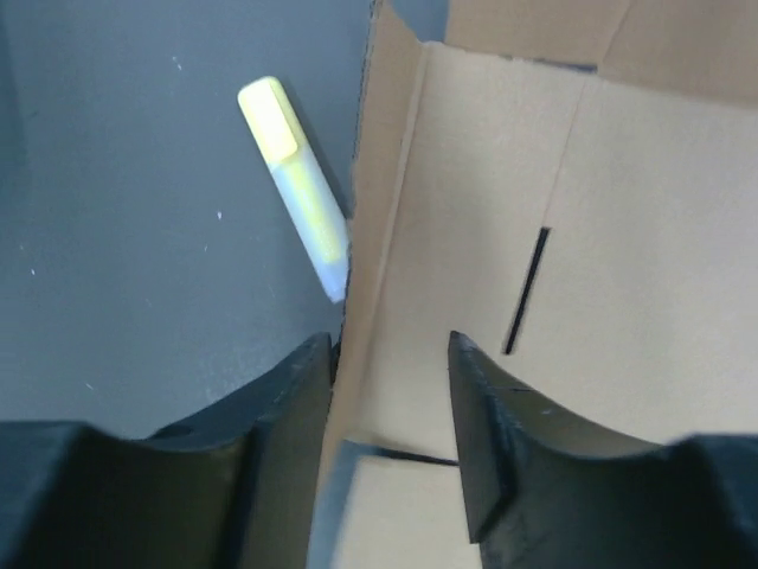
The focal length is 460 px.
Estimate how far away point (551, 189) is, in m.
0.196
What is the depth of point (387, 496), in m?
0.213
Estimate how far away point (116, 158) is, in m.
0.245
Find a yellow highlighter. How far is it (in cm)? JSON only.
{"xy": [306, 195], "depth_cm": 22.7}
